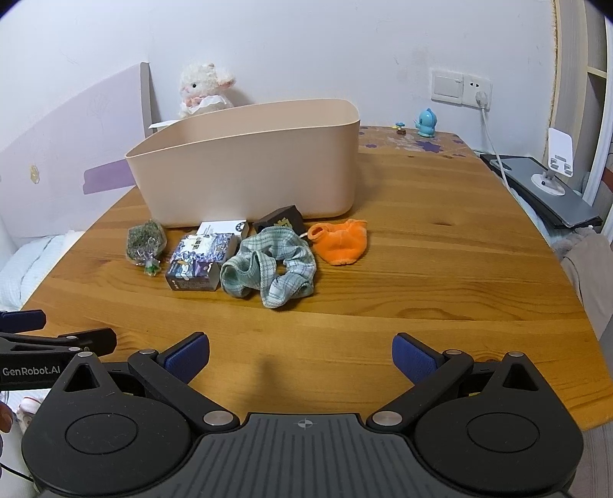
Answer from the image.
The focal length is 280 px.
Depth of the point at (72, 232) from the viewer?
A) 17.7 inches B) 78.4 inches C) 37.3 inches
C
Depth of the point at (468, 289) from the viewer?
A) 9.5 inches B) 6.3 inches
A
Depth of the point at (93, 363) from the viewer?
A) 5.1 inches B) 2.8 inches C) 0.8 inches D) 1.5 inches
B
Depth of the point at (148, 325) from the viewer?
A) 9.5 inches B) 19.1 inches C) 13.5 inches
A
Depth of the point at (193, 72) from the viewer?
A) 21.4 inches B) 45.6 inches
A
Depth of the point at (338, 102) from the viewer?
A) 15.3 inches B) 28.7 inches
A
